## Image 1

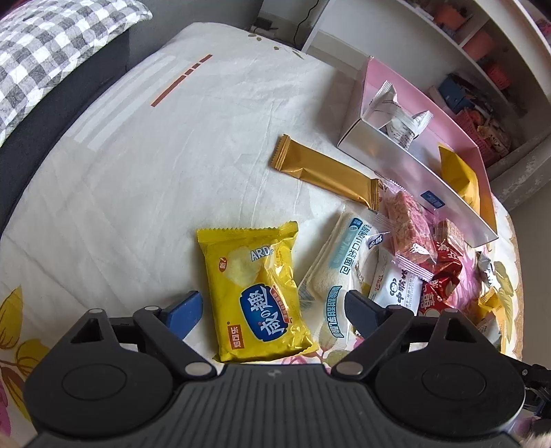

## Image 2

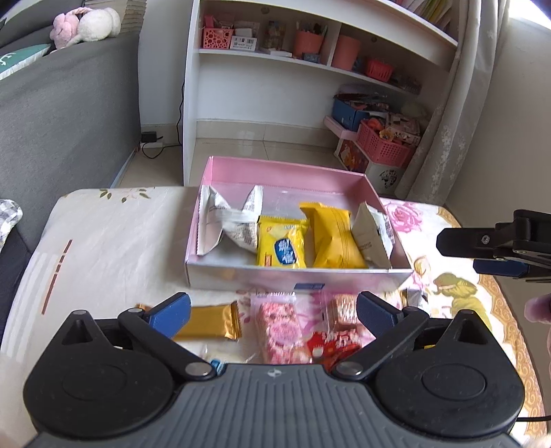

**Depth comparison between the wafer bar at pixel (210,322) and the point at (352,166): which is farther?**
The point at (352,166).

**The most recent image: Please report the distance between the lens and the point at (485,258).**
11.2 centimeters.

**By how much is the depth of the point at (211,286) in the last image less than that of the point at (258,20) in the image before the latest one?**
54.6 centimeters.

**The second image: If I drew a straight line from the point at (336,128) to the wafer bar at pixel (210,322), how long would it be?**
105.1 centimeters.

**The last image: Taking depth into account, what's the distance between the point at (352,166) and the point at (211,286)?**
101.0 centimeters.

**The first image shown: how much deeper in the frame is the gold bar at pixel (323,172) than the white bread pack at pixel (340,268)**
4.5 centimeters.

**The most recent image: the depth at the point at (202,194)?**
28.6 centimeters.

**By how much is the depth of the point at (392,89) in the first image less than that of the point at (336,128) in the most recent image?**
81.0 centimeters.

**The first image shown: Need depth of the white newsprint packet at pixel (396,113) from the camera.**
23.0 centimeters.

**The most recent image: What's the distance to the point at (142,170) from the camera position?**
86.6 centimeters.

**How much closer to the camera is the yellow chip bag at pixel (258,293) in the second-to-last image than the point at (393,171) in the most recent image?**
83.3 centimeters.

